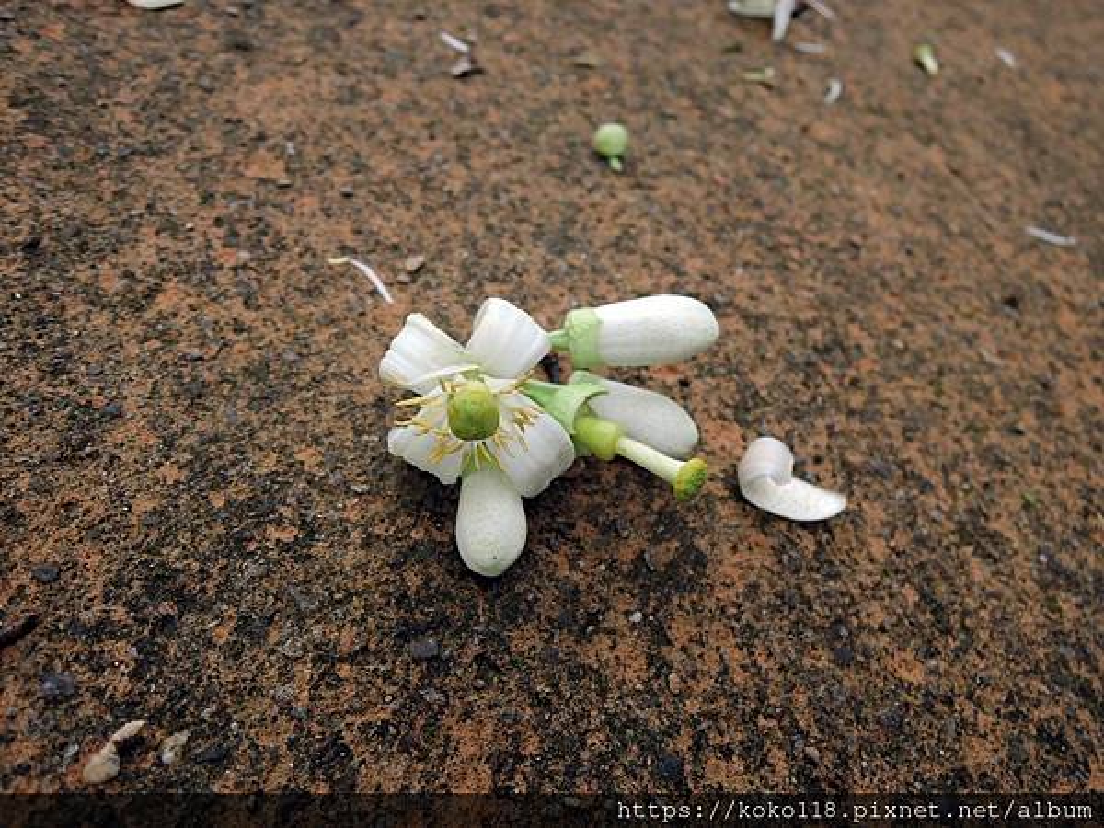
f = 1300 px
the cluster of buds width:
3.9 cm
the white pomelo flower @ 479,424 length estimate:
4.0 cm
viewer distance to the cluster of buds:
20.0 cm
